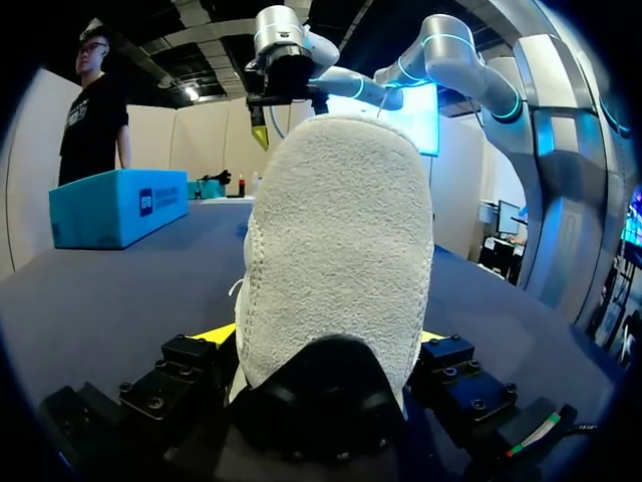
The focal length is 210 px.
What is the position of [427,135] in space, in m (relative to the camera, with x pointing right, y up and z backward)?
(0.819, 0.837, -1.290)

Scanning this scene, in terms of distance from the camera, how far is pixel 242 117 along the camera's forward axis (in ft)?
6.531

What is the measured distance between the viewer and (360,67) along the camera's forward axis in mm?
3091

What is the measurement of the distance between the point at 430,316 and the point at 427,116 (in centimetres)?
166.6

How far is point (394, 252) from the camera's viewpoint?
61 millimetres

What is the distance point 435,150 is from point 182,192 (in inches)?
62.66

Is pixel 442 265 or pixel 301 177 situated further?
pixel 442 265

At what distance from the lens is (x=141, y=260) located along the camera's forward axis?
0.749 ft

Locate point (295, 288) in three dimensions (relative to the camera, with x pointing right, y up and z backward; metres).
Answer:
(-0.007, -0.012, -0.058)

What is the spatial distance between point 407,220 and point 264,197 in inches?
1.78

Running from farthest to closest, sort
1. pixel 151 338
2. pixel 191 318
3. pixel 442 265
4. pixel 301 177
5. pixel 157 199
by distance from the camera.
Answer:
pixel 157 199 > pixel 442 265 > pixel 191 318 > pixel 151 338 > pixel 301 177

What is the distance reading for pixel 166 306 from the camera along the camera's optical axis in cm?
14.9

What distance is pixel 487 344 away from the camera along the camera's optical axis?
125 mm

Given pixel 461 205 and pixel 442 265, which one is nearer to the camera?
pixel 442 265

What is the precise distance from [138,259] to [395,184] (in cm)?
33.7

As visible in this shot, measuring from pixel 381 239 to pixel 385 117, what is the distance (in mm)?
1781

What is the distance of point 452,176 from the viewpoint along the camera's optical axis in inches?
82.78

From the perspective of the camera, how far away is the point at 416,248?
0.063 m

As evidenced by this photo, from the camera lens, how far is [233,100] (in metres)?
1.924

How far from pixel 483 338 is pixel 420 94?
178.5 centimetres

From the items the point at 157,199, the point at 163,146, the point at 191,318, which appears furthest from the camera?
the point at 163,146

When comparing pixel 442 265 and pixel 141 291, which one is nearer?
pixel 141 291

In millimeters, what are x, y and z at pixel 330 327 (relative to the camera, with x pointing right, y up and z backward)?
(3, -23, -56)
